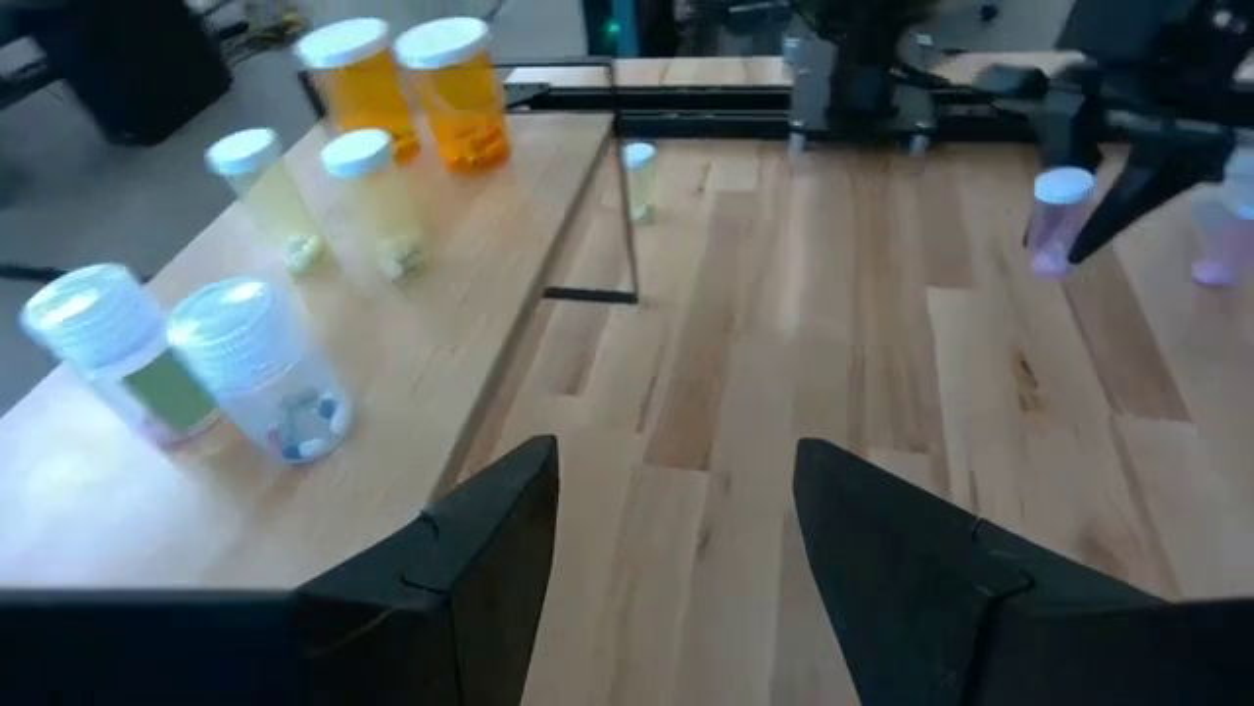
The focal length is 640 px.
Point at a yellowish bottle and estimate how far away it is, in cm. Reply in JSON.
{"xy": [359, 163], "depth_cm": 24.4}
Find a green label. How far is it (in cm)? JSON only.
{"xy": [163, 385], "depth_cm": 21.7}
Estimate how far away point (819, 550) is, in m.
0.10
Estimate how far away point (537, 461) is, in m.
0.09
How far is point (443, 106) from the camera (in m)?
0.32
